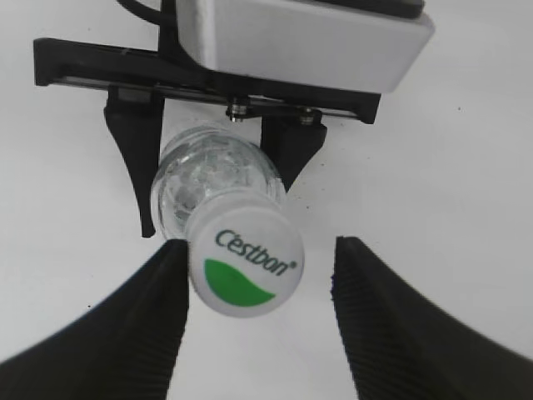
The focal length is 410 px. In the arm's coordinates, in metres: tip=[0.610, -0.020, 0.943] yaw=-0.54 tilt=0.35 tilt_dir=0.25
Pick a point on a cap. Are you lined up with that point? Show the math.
Cap: pixel (247, 262)
Where the gripper would land: (264, 270)
Offset right in the picture ≈ -0.010 m
Offset up in the picture ≈ 0.010 m
Picture right, in the arm's axes = (cos(yaw), sin(yaw)) = (cos(-0.54), sin(-0.54)) = (0.858, -0.514)
Picture up, in the arm's axes = (-sin(yaw), cos(yaw)) = (0.514, 0.858)
Move = offset right * picture right + offset up * picture up = -0.010 * (0.858, -0.514) + 0.010 * (0.514, 0.858) = (-0.003, 0.014) m
New position = tip + move = (0.610, -0.020) + (-0.003, 0.014) = (0.607, -0.006) m
Length of the move = sqrt((-0.003)^2 + 0.014^2) = 0.014 m
Lined up (within 0.02 m)? 0.014 < 0.02, so yes
